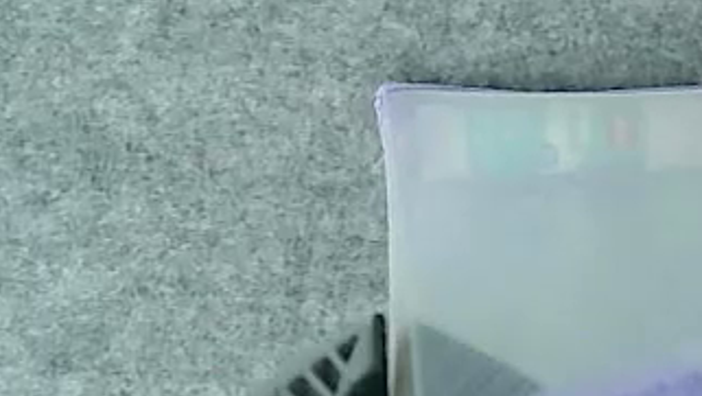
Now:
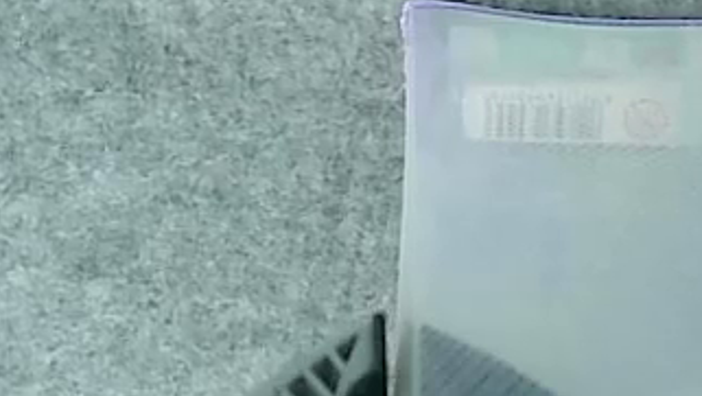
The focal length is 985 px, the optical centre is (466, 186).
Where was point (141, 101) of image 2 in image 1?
[105, 198]
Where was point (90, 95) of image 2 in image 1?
[57, 195]
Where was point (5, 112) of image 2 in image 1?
out of view
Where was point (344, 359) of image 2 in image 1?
on the gripper
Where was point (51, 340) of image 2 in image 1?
out of view
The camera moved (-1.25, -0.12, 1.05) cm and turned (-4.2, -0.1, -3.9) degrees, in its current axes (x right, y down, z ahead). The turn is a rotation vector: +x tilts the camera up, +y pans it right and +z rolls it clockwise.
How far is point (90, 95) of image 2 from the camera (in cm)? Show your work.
Same point in image 1: (57, 195)
Lens distortion: small
With the camera's turn undone = (57, 195) rotated by (4.2, 0.1, 3.9) degrees = (61, 95)
Parallax in x = 61 − 90 = -29 px
Pixels from centre = 61 − 466 = -405 px
Depth = (focal length × move right − pixels from centre × move ahead) / parallax = (985 × (-1.25) − (-405) × 1.05) / (-29) = (-1231.25 − (-425.25)) / (-29) = -806 / (-29) = 27.8 cm
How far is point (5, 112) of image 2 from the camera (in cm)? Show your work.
Same point in image 1: out of view, so can't triangulate
Estimated depth ≈ 27.5 cm
